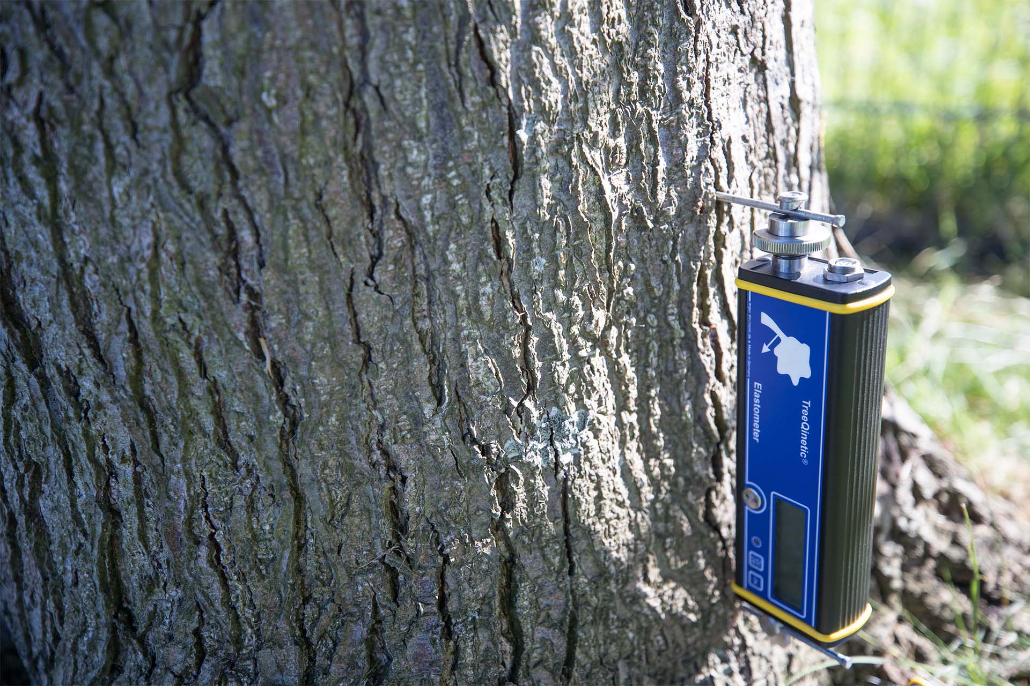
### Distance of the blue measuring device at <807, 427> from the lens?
Approximately 24.3 inches

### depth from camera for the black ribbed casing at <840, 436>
Approximately 24.1 inches

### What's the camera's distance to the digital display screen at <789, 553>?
Approximately 26.0 inches

